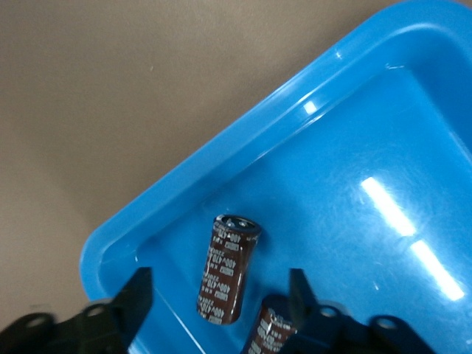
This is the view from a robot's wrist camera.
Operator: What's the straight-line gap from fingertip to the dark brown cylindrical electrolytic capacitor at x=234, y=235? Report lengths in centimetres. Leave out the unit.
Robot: 3.3
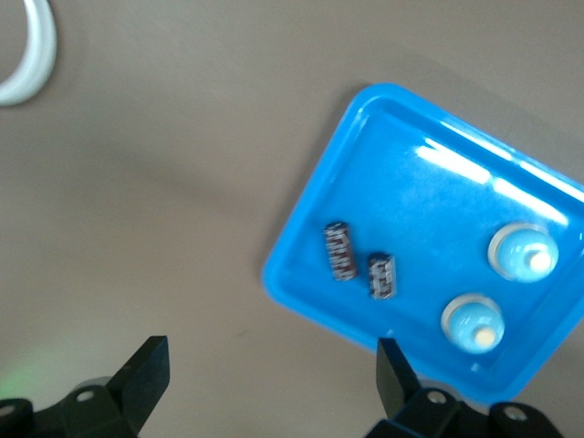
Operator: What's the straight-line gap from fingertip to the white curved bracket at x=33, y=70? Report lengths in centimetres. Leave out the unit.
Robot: 41.1
